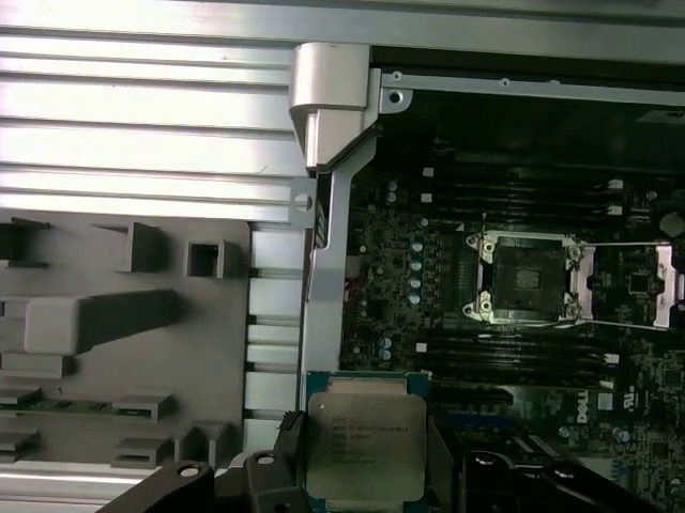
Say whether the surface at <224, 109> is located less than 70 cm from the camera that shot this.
Yes.
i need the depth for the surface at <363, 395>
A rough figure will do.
Roughly 15 cm from the viewpoint.
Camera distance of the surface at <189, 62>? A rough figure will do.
The depth is 36 cm.
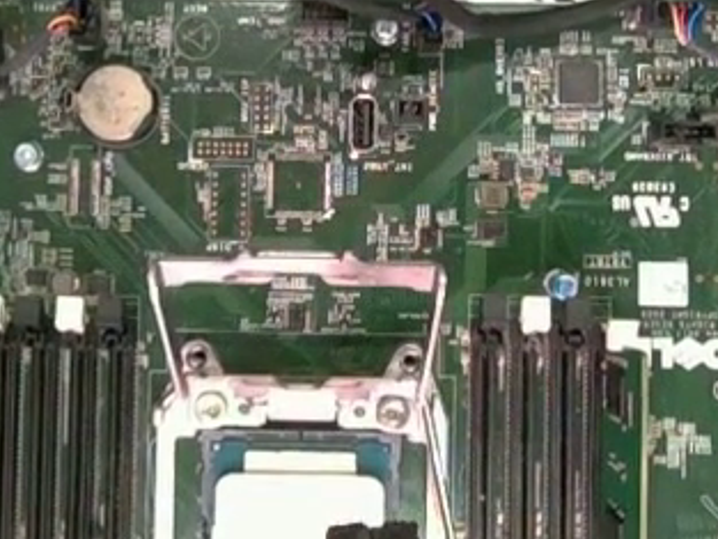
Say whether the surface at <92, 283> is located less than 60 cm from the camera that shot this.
Yes.
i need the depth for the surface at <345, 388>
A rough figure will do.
Roughly 24 cm from the viewpoint.
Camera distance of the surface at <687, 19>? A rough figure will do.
The depth is 22 cm.
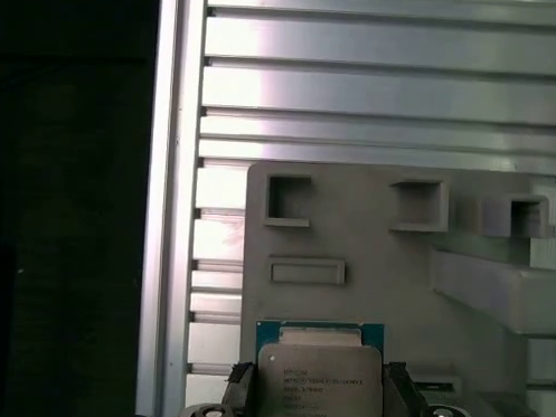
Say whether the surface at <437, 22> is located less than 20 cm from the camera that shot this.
No.
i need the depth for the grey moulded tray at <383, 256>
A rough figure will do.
Roughly 33 cm from the viewpoint.
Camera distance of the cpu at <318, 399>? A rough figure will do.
The depth is 15 cm.
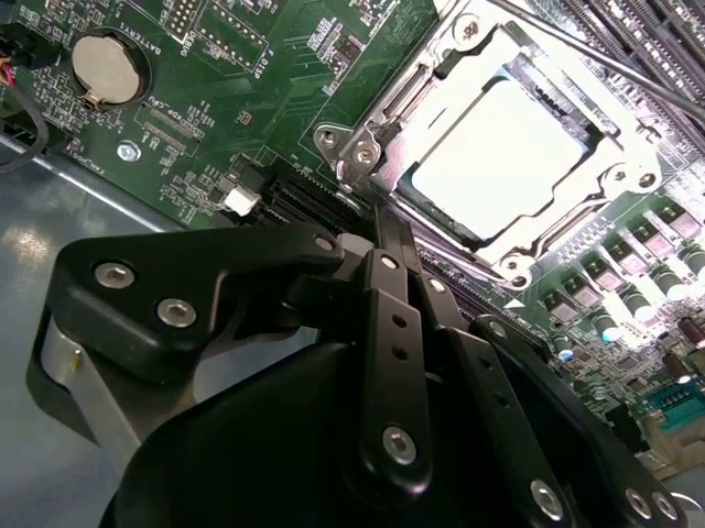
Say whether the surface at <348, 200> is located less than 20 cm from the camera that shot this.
Yes.
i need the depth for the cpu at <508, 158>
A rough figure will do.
Roughly 14 cm from the viewpoint.
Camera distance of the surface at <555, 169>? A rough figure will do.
The depth is 14 cm.
